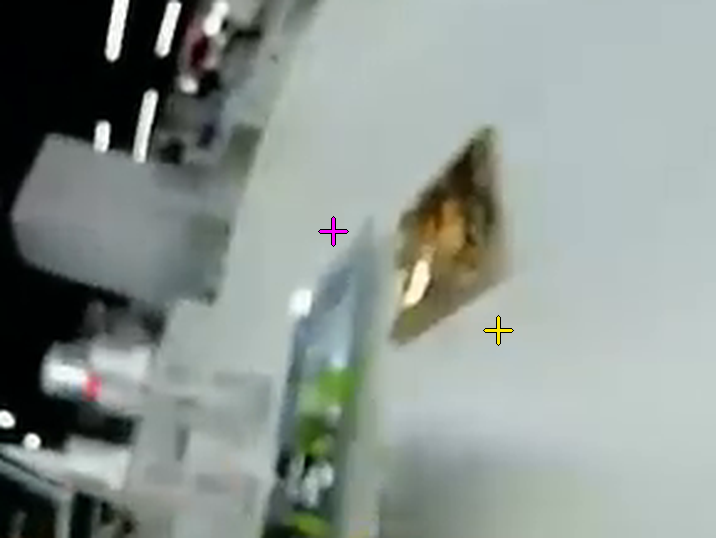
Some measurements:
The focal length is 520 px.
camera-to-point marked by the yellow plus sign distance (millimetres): 138
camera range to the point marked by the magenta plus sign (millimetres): 319
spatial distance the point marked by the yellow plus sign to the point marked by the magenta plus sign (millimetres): 193
